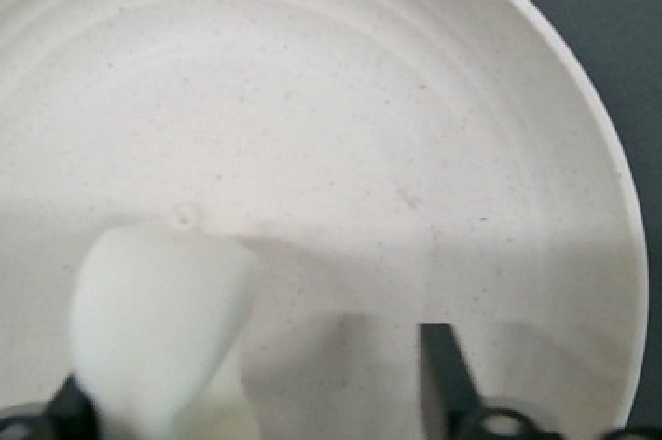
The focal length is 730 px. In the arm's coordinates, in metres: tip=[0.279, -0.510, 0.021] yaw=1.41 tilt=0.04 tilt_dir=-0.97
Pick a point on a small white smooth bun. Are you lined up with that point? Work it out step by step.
Small white smooth bun: pixel (161, 377)
Going straight down, the gripper lands at: (288, 341)
Gap right in the picture ≈ -0.018 m
Gap up in the picture ≈ 0.020 m, after correcting for the viewing angle (in raw pixels, the point is below the landing spot)
Picture right, in the arm's axes = (cos(yaw), sin(yaw)) = (cos(1.41), sin(1.41)) = (0.160, 0.987)
Picture up, in the arm's axes = (-sin(yaw), cos(yaw)) = (-0.987, 0.160)
Move = gap right × picture right + gap up × picture up = -0.018 × (0.160, 0.987) + 0.020 × (-0.987, 0.160) = (-0.023, -0.015) m
Goal = tip + move = (0.279, -0.510) + (-0.023, -0.015) = (0.256, -0.525) m
Length of the move = √((-0.023)² + (-0.015)²) = 0.027 m
Lined up (within 0.02 m)? 0.027 ≥ 0.02, so no
